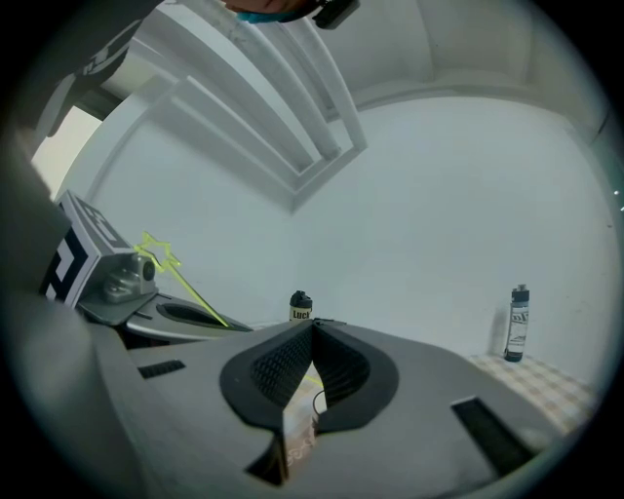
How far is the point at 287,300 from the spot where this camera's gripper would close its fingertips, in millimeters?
780

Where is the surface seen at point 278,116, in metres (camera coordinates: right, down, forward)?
(-0.213, -0.797, 0.712)

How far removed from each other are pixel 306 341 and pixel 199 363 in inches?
2.79

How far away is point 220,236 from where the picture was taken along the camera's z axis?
59.1 cm

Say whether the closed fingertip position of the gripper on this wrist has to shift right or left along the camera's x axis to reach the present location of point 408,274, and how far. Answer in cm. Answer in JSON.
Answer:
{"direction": "right", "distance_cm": 39.7}

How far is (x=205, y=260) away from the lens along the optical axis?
0.528 meters

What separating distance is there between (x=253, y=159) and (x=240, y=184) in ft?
0.641

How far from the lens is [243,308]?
25.68 inches

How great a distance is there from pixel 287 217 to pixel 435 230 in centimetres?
82.8

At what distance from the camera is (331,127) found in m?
1.074

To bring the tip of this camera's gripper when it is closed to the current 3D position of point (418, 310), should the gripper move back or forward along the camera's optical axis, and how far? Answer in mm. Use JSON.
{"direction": "forward", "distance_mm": 374}

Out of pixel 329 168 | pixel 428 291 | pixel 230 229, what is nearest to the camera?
pixel 428 291

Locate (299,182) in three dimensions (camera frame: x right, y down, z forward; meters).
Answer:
(-0.101, -0.480, 1.045)

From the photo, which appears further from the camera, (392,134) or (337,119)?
(337,119)

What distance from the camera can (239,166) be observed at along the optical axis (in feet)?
2.192

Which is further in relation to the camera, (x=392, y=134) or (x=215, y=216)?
(x=392, y=134)

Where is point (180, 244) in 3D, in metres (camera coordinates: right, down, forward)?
(-0.505, -0.010, 0.450)

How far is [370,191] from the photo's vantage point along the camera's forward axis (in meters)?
0.732

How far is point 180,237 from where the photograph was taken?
450 mm

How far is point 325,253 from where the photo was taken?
776 mm

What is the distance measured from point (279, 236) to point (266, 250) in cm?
13.3

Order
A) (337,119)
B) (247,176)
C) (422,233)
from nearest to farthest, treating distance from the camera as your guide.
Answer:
(422,233) → (247,176) → (337,119)

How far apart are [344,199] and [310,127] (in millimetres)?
490

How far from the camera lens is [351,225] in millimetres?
737

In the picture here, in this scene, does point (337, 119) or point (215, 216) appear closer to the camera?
point (215, 216)

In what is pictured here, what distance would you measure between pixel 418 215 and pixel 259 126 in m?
1.055

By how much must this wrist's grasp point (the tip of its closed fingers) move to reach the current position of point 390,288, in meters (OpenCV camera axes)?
(0.330, 0.124, 0.456)
